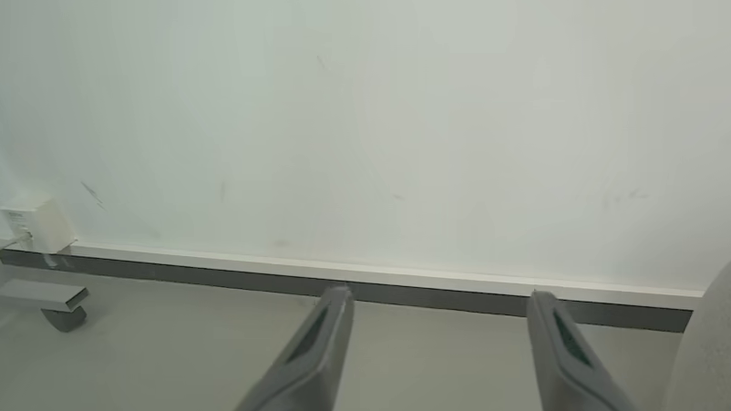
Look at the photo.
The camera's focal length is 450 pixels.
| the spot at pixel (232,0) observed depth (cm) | 58.7 |
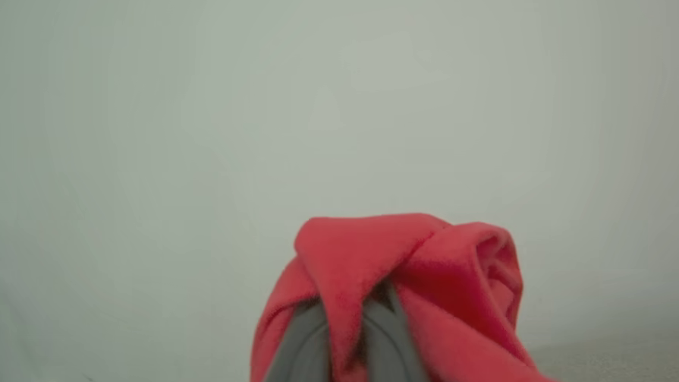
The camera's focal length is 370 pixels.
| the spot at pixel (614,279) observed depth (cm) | 60.4 |
